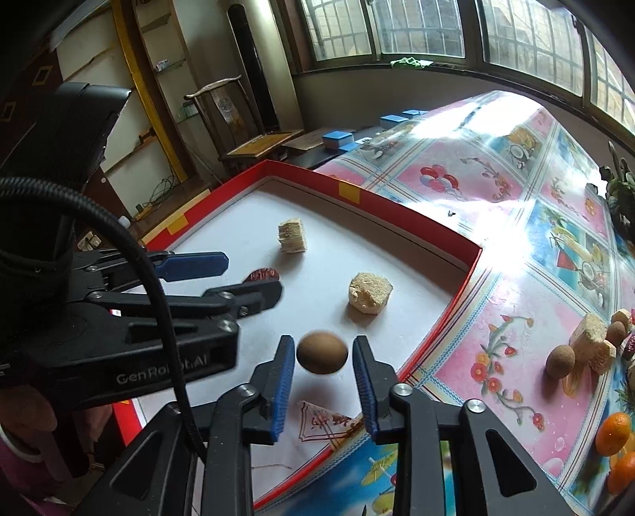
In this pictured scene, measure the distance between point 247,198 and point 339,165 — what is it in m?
0.120

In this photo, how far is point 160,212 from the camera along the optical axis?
1.441 meters

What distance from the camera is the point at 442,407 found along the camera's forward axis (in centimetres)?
7.2

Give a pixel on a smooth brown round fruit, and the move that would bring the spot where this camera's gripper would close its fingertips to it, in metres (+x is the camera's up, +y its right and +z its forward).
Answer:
[322, 352], offset (0.004, 0.000, -0.018)

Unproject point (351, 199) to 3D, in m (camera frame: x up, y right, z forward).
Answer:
(0.076, 0.029, 0.215)

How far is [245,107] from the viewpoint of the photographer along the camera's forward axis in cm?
132.7

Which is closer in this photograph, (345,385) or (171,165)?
(345,385)

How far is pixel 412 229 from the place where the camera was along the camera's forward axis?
18.1cm

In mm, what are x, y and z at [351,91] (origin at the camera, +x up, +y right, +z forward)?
(1253, 208, 1236)

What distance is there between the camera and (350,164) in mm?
269

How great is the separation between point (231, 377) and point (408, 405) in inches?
4.62

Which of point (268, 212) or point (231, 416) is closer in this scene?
point (231, 416)

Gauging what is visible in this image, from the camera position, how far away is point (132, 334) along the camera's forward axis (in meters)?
0.062

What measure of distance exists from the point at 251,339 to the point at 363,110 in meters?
1.650

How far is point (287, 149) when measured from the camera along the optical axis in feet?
4.096

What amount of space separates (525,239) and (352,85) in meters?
1.606

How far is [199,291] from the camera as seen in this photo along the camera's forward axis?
19.9 cm

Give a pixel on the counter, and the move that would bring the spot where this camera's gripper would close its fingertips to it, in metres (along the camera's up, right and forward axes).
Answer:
[496, 191], offset (0.144, 0.207, 0.089)

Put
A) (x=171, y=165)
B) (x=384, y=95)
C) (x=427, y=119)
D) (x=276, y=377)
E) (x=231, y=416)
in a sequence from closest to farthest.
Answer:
(x=231, y=416) < (x=276, y=377) < (x=427, y=119) < (x=384, y=95) < (x=171, y=165)
